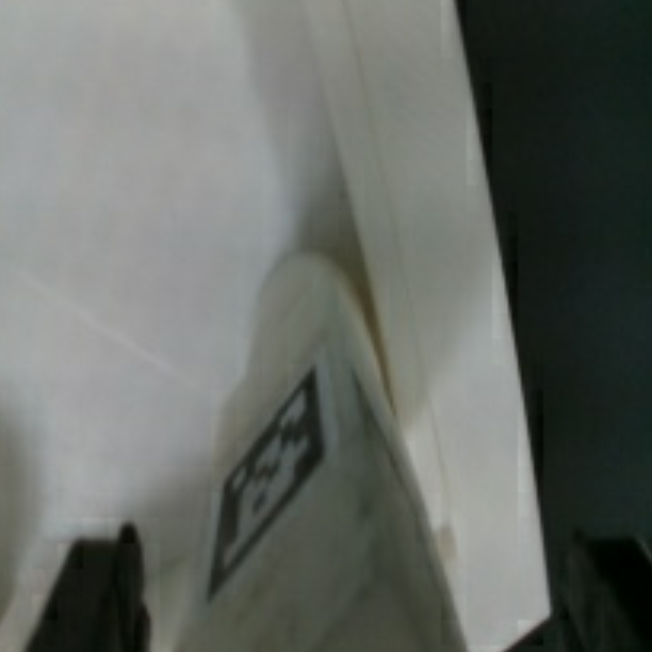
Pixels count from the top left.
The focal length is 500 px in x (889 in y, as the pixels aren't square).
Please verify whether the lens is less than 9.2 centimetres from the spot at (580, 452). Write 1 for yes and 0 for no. 0
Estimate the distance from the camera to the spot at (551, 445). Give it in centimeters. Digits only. 15.1
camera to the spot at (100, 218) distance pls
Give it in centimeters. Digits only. 12.8
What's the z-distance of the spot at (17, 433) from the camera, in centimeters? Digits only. 13.6
